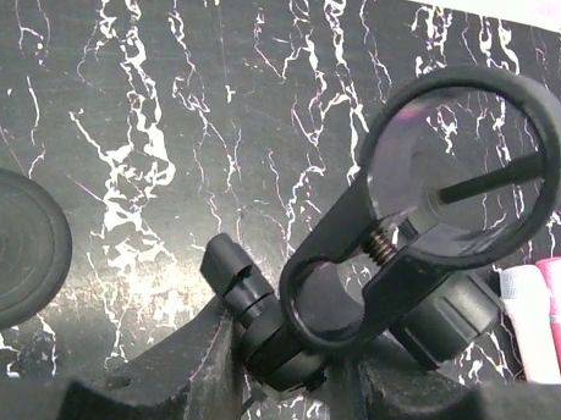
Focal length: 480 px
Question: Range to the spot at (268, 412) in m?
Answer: 0.390m.

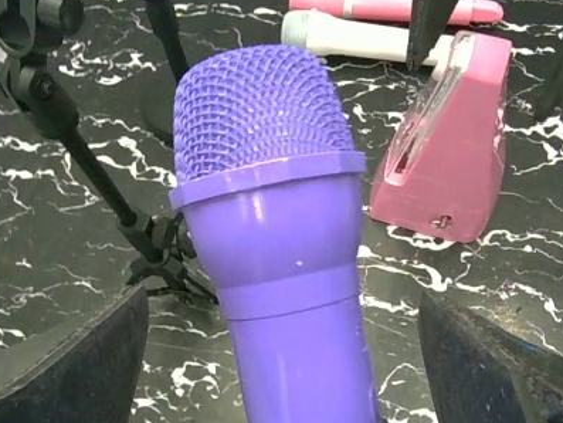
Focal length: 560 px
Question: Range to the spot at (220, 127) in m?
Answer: 0.125m.

